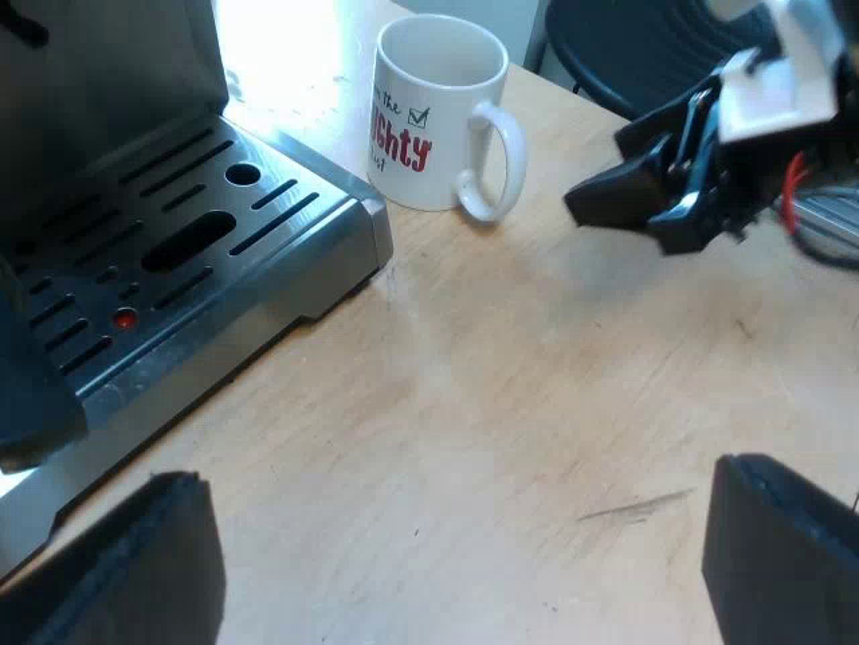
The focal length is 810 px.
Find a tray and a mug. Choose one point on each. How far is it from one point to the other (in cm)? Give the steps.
Tray: pixel (201, 255), depth ≈ 40.1 cm
Mug: pixel (436, 113), depth ≈ 47.3 cm
Gap in the image plane ≈ 14.6 cm
Depth gap = 47.3 − 40.1 = 7.2 cm
Distance = √(gap in the image plane² + depth gap²) = √(14.6² + 7.2²) = 16.3 cm
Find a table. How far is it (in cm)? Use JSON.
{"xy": [537, 403], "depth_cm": 44.5}
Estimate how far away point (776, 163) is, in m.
0.361
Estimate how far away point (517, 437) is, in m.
0.429
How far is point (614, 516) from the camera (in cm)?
40.6
